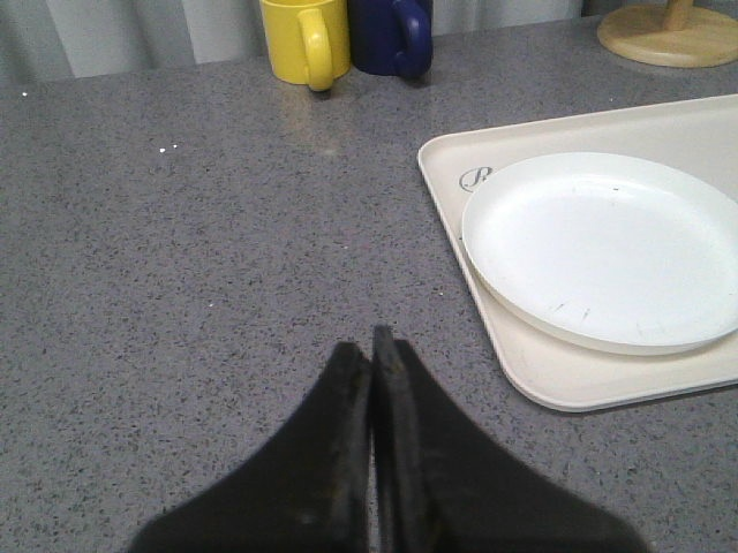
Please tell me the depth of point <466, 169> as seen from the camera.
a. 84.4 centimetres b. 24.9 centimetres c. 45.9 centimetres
c
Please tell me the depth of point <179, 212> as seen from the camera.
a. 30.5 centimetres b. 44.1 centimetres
b
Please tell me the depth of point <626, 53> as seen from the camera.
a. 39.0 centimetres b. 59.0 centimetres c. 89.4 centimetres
b
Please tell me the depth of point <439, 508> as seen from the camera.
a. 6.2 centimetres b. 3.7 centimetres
a
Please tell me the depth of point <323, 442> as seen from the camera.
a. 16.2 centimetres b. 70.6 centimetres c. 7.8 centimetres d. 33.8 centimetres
c
